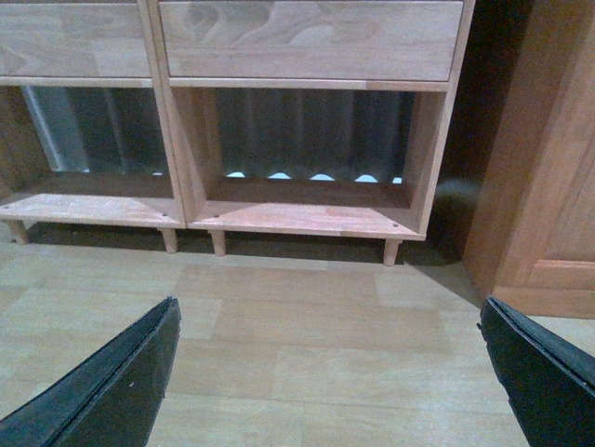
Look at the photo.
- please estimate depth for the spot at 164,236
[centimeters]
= 100.3
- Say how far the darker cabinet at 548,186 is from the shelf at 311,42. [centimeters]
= 52.5
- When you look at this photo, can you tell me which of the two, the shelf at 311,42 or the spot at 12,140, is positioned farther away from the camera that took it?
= spot at 12,140
